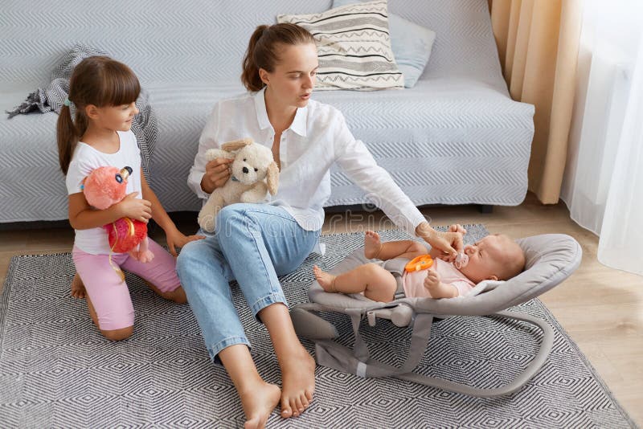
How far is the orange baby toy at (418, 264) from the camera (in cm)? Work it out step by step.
Opposite edges: (405, 266), (433, 260)
Physical size ≈ 7.7 cm
Size in pixels = √((433 - 405)² + (266 - 260)²) = 29 px
Focal length ≈ 640 px
Depth = focal length · physical size / size in pixels = 640 · 7.7 / 29 = 169.9 cm
